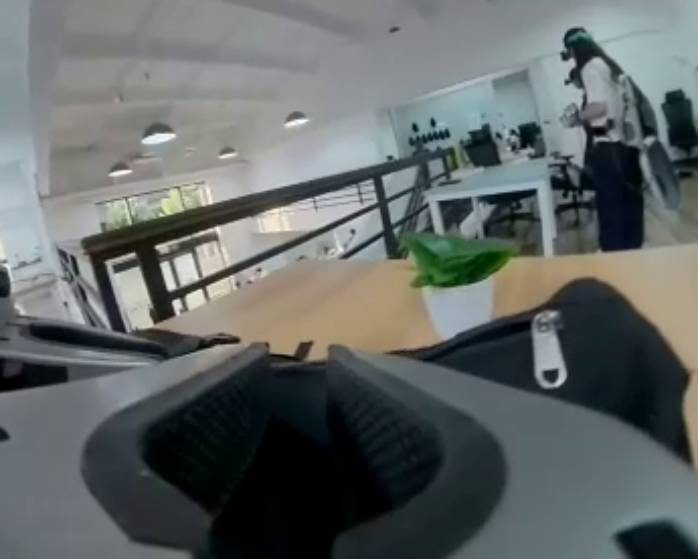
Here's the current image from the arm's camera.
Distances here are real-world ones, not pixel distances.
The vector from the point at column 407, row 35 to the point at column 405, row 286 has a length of 6.1 m.
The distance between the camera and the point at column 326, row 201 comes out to 5.9 m.
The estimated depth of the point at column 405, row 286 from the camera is 0.7 m.
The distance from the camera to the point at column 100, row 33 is 2.2 m.
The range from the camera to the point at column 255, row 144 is 5.7 m.
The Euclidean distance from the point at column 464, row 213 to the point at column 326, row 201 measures 3.2 m.
